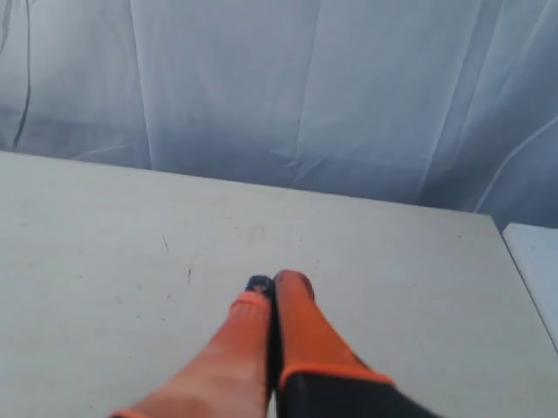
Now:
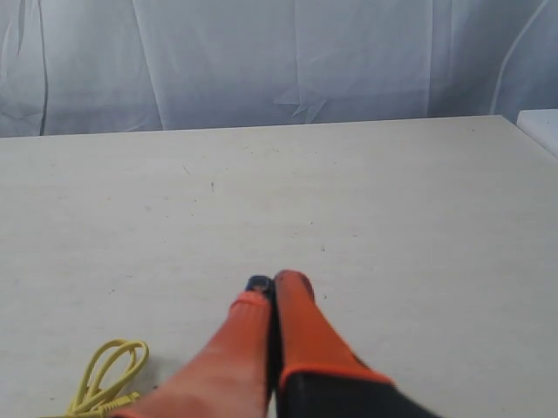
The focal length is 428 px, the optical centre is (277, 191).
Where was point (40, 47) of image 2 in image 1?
[25, 54]
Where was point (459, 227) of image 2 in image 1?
[422, 384]
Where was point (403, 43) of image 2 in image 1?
[412, 125]
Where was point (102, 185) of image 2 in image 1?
[75, 251]
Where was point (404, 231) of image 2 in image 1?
hidden
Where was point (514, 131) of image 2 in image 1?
[498, 243]
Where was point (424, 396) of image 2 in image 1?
out of view
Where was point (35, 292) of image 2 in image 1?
out of view
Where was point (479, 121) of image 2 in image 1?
[468, 221]
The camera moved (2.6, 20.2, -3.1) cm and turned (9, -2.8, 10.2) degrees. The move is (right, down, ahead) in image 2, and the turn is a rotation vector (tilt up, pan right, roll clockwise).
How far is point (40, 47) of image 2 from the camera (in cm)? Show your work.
Same point in image 1: (25, 54)
Lens distortion: small
Corrected for the turn = (25, 54) rotated by (-9, 2.8, -10.2) degrees = (46, 169)
Parallax in y = 169 - 47 = 122 px
Pixels from centre = 169 - 191 = -22 px
Depth = (focal length × move down - pixels from centre × move ahead) / parallax = (428 × 20.2 - (-22) × (-3.1)) / 122 = (8645.6 - 68.2) / 122 = 8577.4 / 122 = 70.3 cm
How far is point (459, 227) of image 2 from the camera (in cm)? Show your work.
Same point in image 1: (422, 384)
Lens distortion: small
Corrected for the turn = (422, 384) rotated by (-9, 2.8, -10.2) degrees = (501, 442)
Parallax in y = 442 - 227 = 215 px
Pixels from centre = 442 - 191 = 251 px
Depth = (focal length × move down - pixels from centre × move ahead) / parallax = (428 × 20.2 - 251 × (-3.1)) / 215 = (8645.6 - (-778.1)) / 215 = 9423.7 / 215 = 43.8 cm
